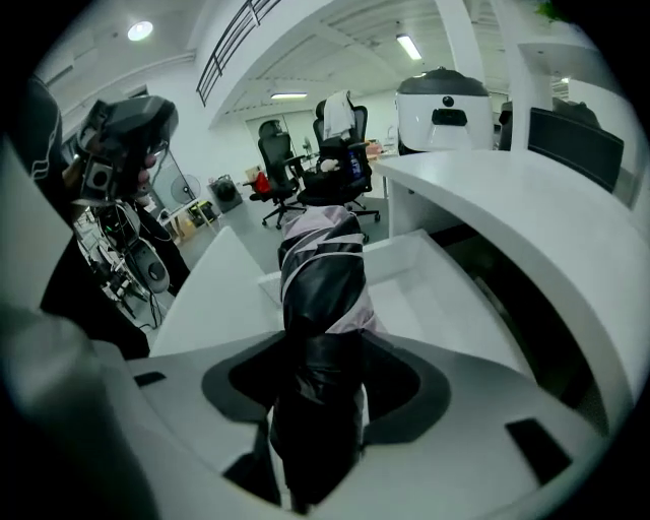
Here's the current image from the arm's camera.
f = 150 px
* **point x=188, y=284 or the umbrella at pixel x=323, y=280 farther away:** Point x=188, y=284
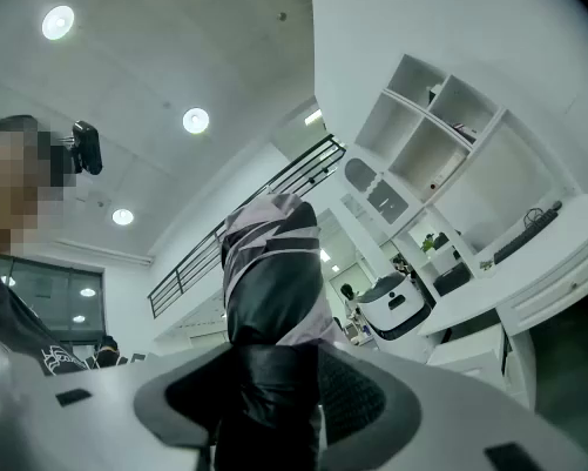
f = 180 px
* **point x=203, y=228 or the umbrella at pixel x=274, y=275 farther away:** Point x=203, y=228
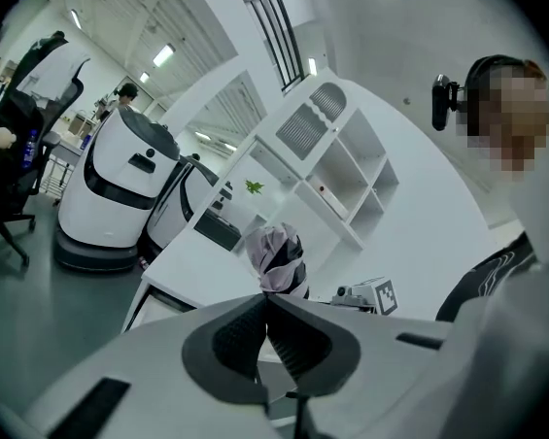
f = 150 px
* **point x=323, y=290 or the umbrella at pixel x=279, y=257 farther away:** Point x=323, y=290
